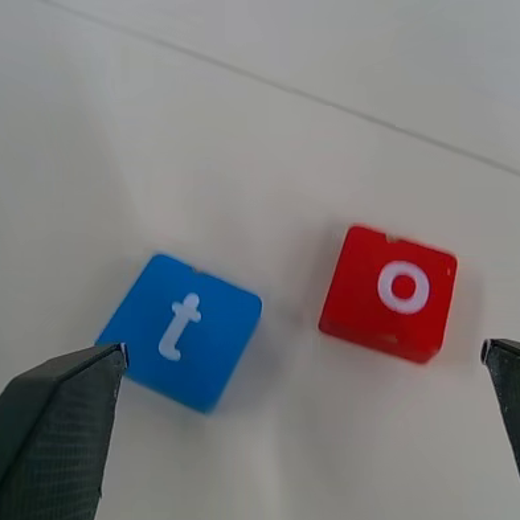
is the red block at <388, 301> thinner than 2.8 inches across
Yes.
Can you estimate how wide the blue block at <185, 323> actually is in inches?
Approx. 1.5 inches.
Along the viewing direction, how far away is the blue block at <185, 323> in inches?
Approx. 5.9 inches.
